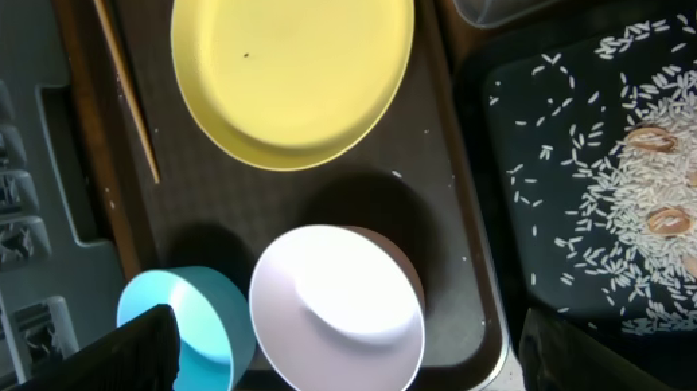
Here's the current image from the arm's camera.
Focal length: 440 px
The estimated depth of point x=580, y=75 from the camera is 23.5 centimetres.
Of the two, point x=24, y=31 and point x=541, y=65, the farther is point x=24, y=31.
The depth at point x=170, y=343 is 9.0 centimetres.
The distance from the camera to point x=610, y=23 is 22.4 centimetres.
